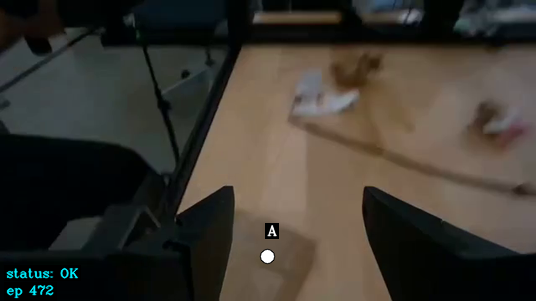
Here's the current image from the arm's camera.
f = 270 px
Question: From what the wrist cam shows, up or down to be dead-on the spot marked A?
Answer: Down

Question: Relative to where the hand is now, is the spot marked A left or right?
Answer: Left

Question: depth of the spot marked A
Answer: About 219 millimeters

